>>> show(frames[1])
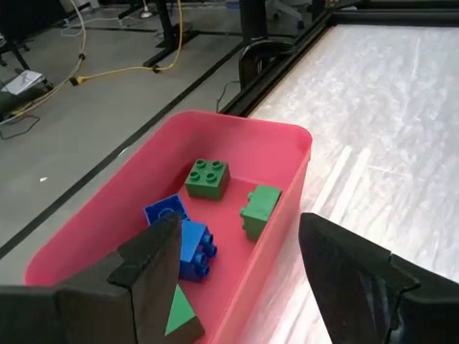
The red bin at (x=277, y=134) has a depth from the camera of 0.8 feet.
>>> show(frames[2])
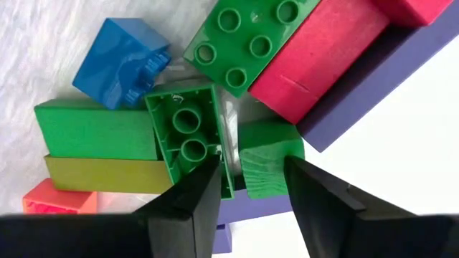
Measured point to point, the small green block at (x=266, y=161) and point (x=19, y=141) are 0.5 feet apart.
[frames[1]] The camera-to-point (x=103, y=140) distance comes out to 6.3 feet.
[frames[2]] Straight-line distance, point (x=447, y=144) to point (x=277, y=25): 0.4 feet.
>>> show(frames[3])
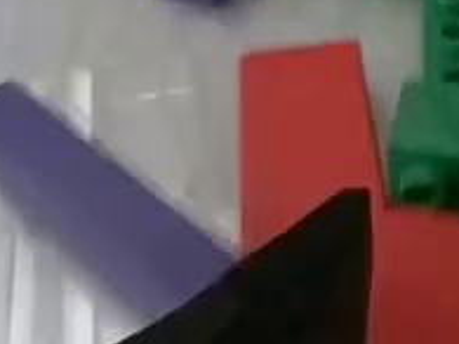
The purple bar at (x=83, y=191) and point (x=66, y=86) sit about 0.2 feet from each other.
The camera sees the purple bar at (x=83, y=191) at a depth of 0.5 feet.
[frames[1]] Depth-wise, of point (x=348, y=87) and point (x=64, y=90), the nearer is point (x=348, y=87).
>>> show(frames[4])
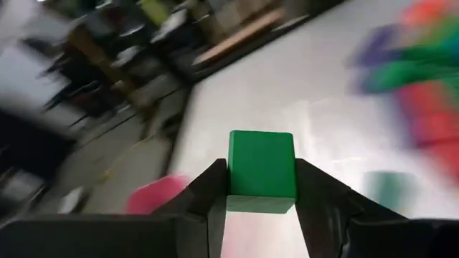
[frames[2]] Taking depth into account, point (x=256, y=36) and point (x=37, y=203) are 0.5 feet apart.
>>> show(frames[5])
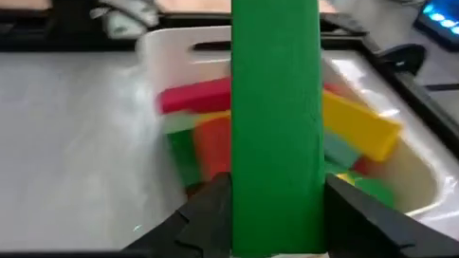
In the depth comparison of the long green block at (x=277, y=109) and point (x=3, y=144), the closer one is the long green block at (x=277, y=109).
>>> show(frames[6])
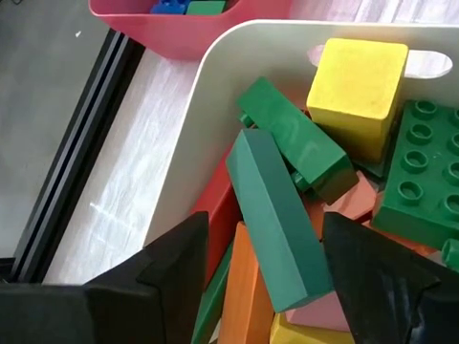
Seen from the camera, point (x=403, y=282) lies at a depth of 0.2 feet.
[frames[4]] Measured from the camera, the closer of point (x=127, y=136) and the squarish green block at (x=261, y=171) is the squarish green block at (x=261, y=171).
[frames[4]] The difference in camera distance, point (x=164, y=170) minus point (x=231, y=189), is 1.3 feet.
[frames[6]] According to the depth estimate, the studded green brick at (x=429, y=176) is 0.4 feet from the camera.
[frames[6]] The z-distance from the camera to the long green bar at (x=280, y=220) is 0.4 feet.
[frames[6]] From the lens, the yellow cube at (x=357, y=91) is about 0.4 feet away.
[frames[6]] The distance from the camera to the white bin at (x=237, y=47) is 0.5 feet.
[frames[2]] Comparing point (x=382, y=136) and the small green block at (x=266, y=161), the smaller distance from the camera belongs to the small green block at (x=266, y=161).
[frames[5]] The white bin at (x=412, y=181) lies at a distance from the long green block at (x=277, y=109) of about 0.4 feet.
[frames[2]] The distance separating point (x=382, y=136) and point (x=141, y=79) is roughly 0.4 feet.
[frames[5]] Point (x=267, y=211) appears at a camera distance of 0.3 feet.
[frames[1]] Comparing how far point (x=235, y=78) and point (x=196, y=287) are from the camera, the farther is point (x=235, y=78).
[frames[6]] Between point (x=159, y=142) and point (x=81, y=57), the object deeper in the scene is point (x=81, y=57).
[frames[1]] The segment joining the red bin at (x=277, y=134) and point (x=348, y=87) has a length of 0.6 feet.
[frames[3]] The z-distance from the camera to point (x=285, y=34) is 0.7 feet.
